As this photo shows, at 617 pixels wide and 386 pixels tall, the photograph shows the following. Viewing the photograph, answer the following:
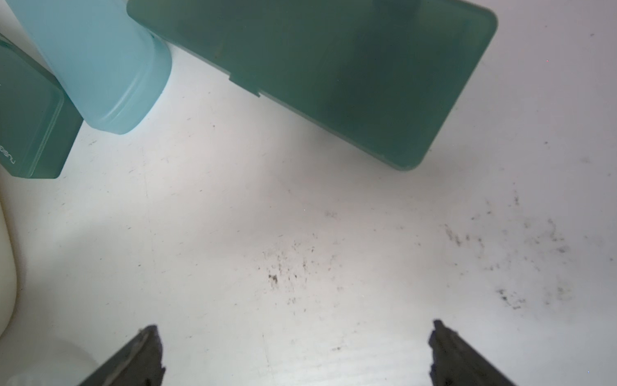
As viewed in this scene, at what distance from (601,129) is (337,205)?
11.5cm

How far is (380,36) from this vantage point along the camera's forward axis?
0.412ft

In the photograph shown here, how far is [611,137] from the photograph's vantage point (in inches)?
4.89

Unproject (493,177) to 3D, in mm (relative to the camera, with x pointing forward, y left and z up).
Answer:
(134, -85, 7)

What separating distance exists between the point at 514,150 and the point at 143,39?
0.216 m

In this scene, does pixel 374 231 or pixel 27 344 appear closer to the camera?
pixel 374 231

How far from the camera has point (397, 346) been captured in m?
0.142

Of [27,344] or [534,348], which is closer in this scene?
[534,348]

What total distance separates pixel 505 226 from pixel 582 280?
33mm

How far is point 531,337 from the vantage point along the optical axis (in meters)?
0.129

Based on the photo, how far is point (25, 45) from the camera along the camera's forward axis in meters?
0.219

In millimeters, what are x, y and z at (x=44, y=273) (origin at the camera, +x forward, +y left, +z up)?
(206, 211, -60)

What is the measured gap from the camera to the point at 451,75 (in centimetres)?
11.8

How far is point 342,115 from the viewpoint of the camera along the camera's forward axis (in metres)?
0.129

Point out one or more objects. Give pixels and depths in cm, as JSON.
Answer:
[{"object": "dark green case", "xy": [313, 52], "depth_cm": 13.3}, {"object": "light blue case", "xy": [79, 39], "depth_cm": 18.2}]

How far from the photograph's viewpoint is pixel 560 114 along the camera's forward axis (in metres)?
0.129

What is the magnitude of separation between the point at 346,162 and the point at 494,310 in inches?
3.65

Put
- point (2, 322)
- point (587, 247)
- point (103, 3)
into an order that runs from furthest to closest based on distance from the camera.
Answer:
1. point (2, 322)
2. point (103, 3)
3. point (587, 247)
